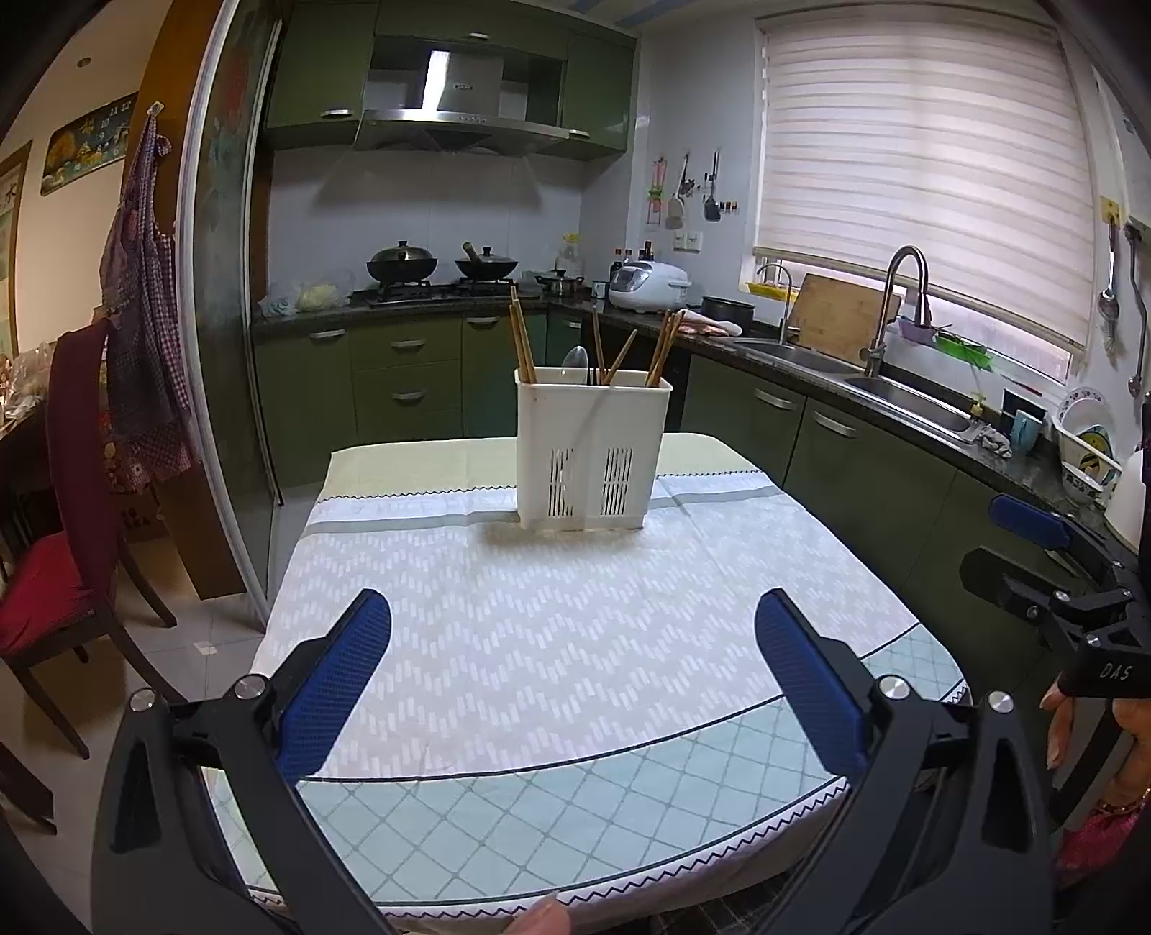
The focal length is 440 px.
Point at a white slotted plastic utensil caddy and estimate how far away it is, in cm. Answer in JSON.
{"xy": [585, 443], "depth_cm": 41.4}
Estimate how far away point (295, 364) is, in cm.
144.7
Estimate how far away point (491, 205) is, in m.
2.048
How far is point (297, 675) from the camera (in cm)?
6.7
